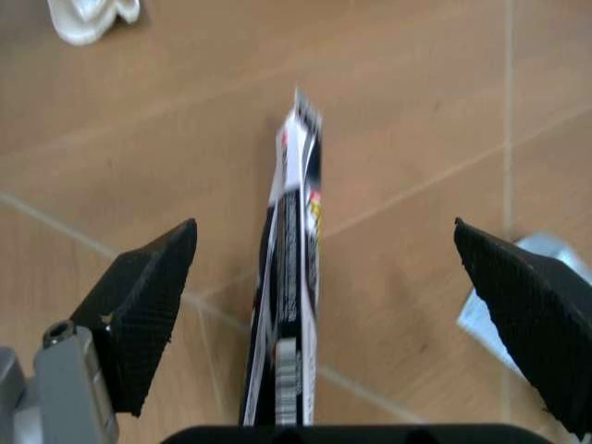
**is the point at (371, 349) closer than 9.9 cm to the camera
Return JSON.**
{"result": false}

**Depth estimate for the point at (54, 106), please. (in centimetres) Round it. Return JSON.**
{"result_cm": 26}

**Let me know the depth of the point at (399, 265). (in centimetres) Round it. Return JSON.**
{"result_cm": 22}

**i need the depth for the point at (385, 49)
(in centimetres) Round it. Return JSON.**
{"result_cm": 31}

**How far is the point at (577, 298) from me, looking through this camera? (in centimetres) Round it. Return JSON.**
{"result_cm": 7}

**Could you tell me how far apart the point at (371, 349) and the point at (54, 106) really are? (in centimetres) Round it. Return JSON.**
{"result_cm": 30}

